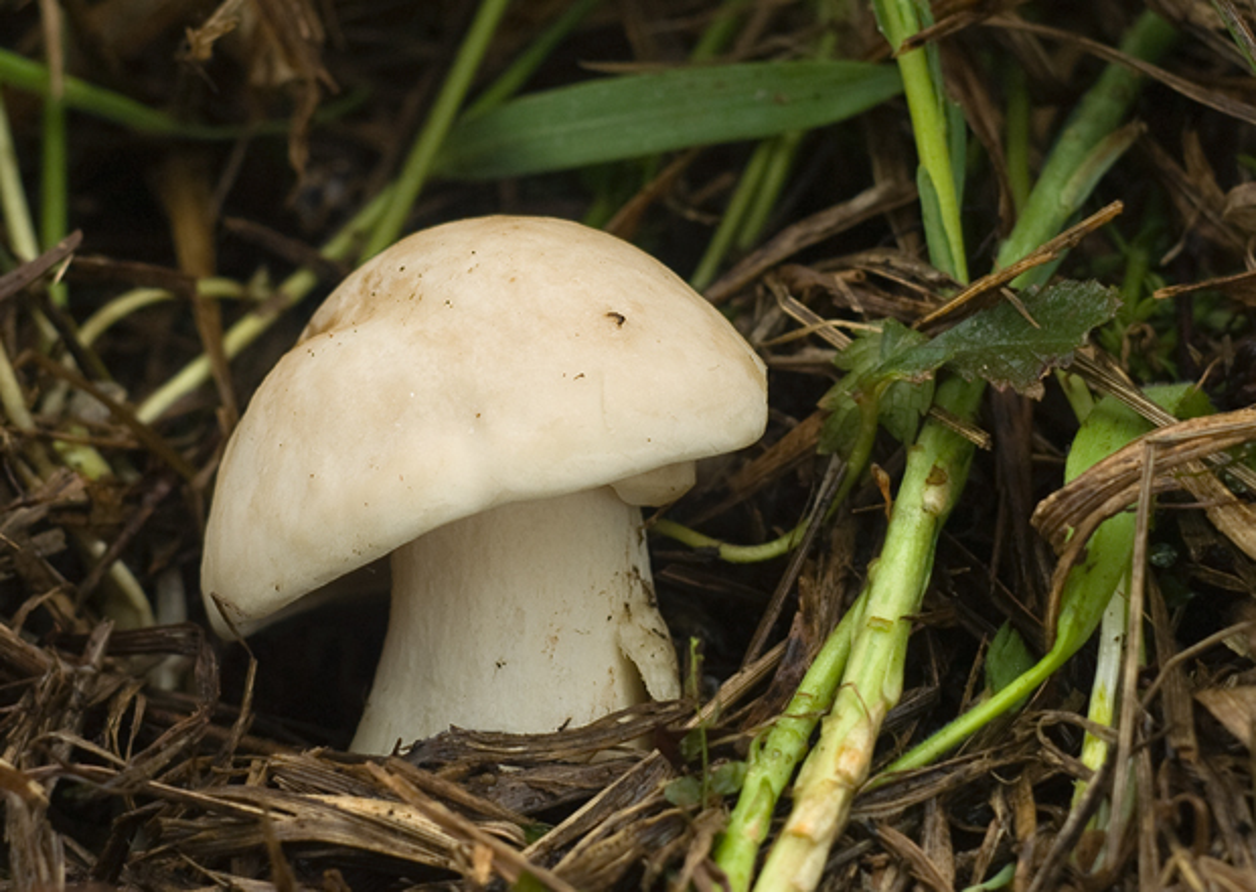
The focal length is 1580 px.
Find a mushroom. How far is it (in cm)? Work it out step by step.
Pixel: (485, 469)
Edges: (355, 749), (659, 266)
Span in pixels = sqrt((659 - 355)^2 + (749 - 266)^2) = 571 px
Real span: about 6.6 cm
Distance from the camera = focal length * real span / span in pixels = 1580 * 6.6 / 571 = 18.3 cm
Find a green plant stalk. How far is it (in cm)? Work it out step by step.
Pixel: (920, 528)
Edges: (805, 886), (1139, 23)
Span in pixels = sqrt((1139 - 805)^2 + (886 - 23)^2) = 925 px
Real span: about 10.2 cm
Distance from the camera = focal length * real span / span in pixels = 1580 * 10.2 / 925 = 17.4 cm
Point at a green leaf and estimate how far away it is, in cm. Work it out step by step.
Pixel: (661, 114)
Edges: (442, 151), (896, 78)
Span in pixels = sqrt((896 - 442)^2 + (151 - 78)^2) = 460 px
Real span: about 7.0 cm
Distance from the camera = focal length * real span / span in pixels = 1580 * 7.0 / 460 = 24.0 cm
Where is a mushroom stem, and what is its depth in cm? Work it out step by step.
Pixel: (519, 625)
Edges: (369, 698), (649, 568)
Span in pixels = sqrt((649 - 369)^2 + (698 - 568)^2) = 309 px
Real span: about 3.8 cm
Distance from the camera = focal length * real span / span in pixels = 1580 * 3.8 / 309 = 19.4 cm
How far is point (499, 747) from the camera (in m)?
0.187
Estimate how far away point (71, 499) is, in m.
0.216
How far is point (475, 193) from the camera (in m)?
0.274
